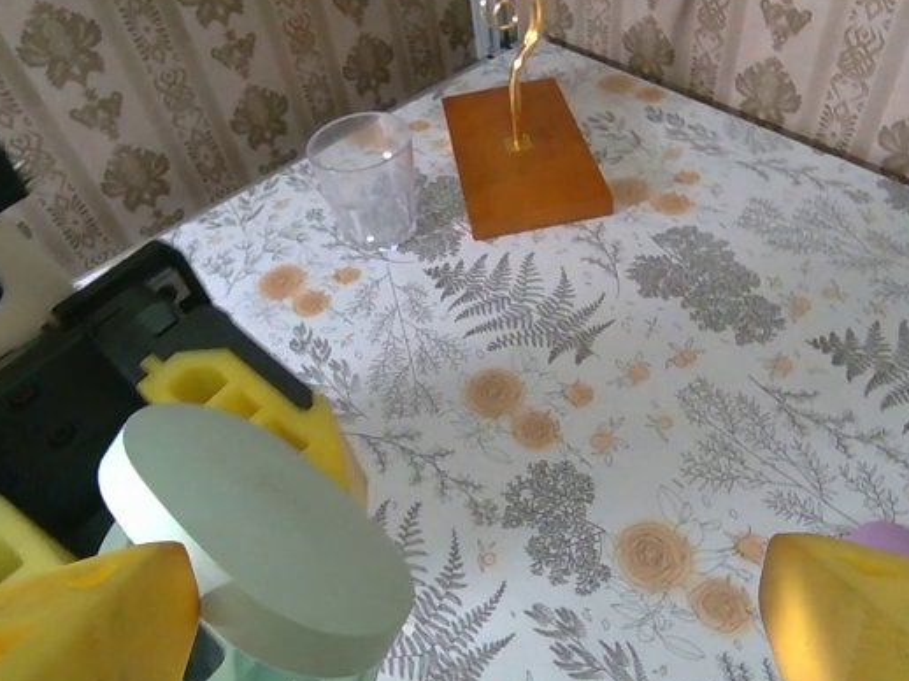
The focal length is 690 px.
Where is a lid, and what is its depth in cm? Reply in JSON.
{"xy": [307, 588], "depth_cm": 10.3}
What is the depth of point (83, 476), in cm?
17.1
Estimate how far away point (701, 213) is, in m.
0.568
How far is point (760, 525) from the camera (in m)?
0.384
